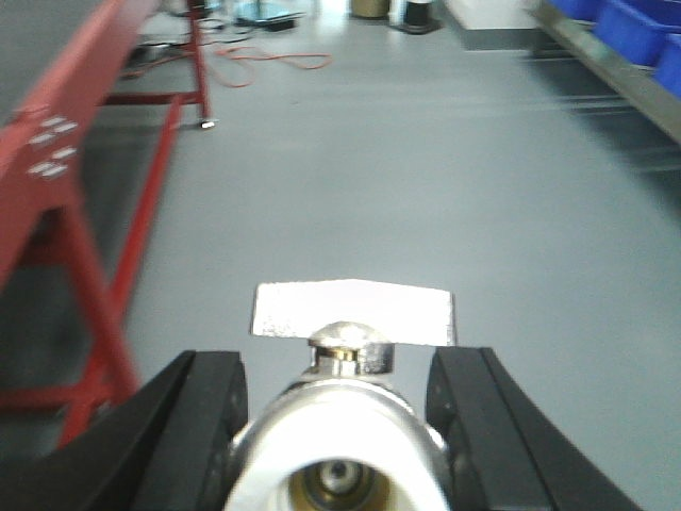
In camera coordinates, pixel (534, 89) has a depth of 280.2 cm.
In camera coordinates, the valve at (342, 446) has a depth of 9.4 cm.
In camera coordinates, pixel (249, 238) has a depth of 176.7 cm.
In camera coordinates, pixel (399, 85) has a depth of 282.2 cm.
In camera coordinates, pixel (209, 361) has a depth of 12.3 cm.
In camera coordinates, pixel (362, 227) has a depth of 183.8 cm.
